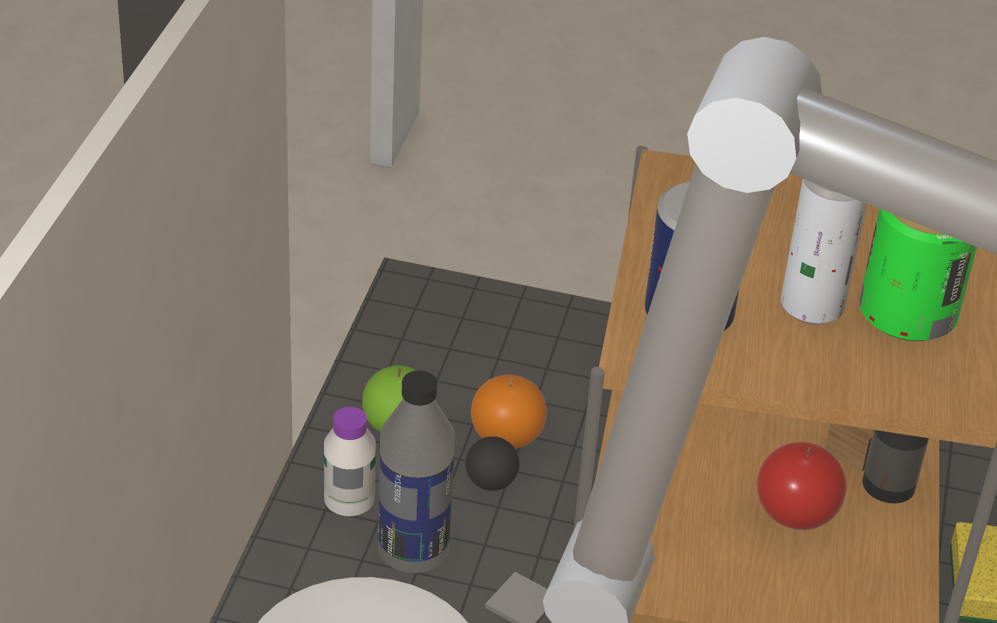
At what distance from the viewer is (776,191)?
5.901 ft

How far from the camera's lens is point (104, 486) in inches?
69.32

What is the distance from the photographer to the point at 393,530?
1.79 metres

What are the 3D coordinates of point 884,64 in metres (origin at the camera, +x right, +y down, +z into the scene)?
(0.733, -0.470, 3.853)

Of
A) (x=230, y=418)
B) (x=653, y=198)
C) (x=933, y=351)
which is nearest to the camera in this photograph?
(x=933, y=351)

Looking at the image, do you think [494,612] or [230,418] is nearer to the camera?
[494,612]

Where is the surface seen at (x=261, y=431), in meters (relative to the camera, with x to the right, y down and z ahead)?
(-0.262, 0.132, 2.241)

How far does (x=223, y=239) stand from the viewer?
1.96 meters

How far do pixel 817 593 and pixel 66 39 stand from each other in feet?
7.78

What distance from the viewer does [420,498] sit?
5.767 ft

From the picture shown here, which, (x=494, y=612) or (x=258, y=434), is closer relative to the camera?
(x=494, y=612)

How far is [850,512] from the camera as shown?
1.88 metres

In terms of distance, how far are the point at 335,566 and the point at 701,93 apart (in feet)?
6.86

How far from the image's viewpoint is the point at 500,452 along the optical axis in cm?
187.4

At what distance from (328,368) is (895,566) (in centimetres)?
142.5

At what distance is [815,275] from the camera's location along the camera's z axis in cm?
162.4

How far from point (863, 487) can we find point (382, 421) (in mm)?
458
